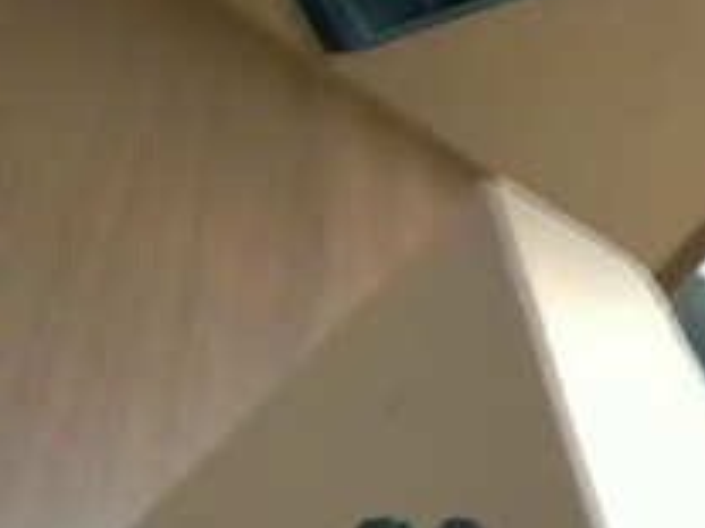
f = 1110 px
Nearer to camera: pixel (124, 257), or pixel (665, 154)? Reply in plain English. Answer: For pixel (124, 257) versus pixel (665, 154), closer to the camera is pixel (124, 257).
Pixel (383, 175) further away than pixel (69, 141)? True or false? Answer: true
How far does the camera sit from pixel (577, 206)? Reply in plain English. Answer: The camera is separated from pixel (577, 206) by 100.2 cm.
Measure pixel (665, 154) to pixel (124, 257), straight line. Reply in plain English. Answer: From pixel (665, 154) to pixel (124, 257) it is 59.4 cm.
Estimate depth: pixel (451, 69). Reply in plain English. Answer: Pixel (451, 69) is at a depth of 93.0 cm.
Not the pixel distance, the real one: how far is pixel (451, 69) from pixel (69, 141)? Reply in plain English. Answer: A straight line from pixel (451, 69) to pixel (69, 141) would be 42.7 cm long.
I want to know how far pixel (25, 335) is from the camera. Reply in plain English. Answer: Pixel (25, 335) has a depth from the camera of 45.9 cm.
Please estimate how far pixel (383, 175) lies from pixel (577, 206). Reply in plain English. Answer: The real-world distance between pixel (383, 175) and pixel (577, 206) is approximately 25.6 cm.
